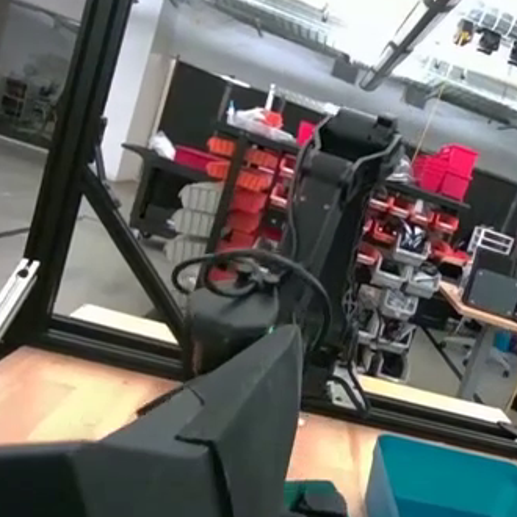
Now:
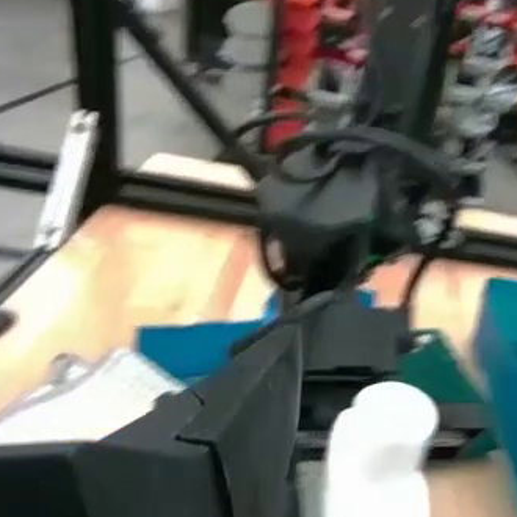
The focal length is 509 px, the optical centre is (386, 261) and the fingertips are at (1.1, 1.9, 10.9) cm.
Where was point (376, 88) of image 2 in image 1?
[291, 248]
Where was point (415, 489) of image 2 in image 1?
out of view
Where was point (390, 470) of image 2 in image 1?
out of view
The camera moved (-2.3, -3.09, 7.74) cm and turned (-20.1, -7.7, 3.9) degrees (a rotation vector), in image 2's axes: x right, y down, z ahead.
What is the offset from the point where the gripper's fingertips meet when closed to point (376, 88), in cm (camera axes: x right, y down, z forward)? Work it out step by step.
Match in image 1: (291, 248)
Lens distortion: small
With the camera's turn undone = (291, 248) rotated by (20.1, 7.7, -3.9) degrees = (350, 66)
Parallax in x = 350 - 376 = -26 px
Pixels from centre = 350 - 386 = -36 px
Depth = (focal length × move right - pixels from centre × move ahead) / parallax = (509 × (-2.3) - (-36) × 7.74) / (-26) = (-1170.7 - (-278.64)) / (-26) = -892.06 / (-26) = 34.3 cm
Right of the camera = (x - centre x) × depth / focal length = (376 - 386) × 34.3 / 509 = -0.7 cm
Down from the camera = (y - centre y) × depth / focal length = (88 - 261) × 34.3 / 509 = -11.7 cm
From the fingertips = (right, down, depth) - fingertips = (-0.7, -11.7, 34.3) - (1.1, 1.9, 10.9) = (-1.8, -13.6, 23.4) cm
Would the fingertips close on that exact spot? no
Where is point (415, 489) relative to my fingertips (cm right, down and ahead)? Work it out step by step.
Match in image 1: out of view, so can't triangulate
Depth by eye ≈ 17.2 cm
Right of the camera = (x - centre x) × depth / focal length = (415 - 386) × 17.2 / 509 = 1.0 cm
Down from the camera = (y - centre y) × depth / focal length = (489 - 261) × 17.2 / 509 = 7.7 cm
From the fingertips = (right, down, depth) - fingertips = (1.0, 7.7, 17.2) - (1.1, 1.9, 10.9) = (-0.1, 5.8, 6.3) cm
Would the fingertips close on that exact spot? no
